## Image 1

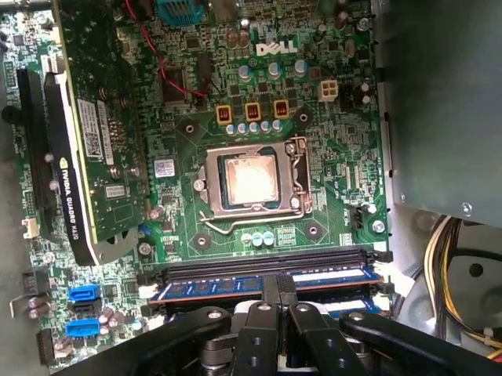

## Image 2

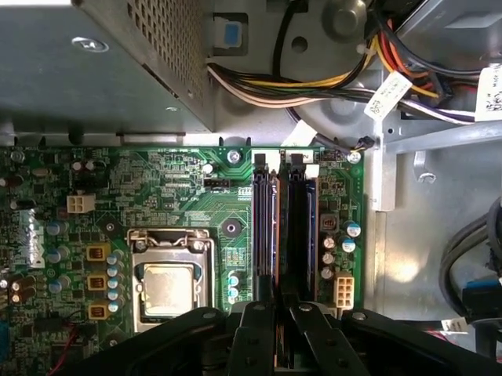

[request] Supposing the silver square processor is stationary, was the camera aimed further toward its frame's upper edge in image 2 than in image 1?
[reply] Yes
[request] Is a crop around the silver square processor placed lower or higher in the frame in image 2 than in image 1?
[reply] Lower
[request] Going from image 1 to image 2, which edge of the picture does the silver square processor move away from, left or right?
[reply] Right
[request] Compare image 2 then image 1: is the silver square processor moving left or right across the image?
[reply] Right
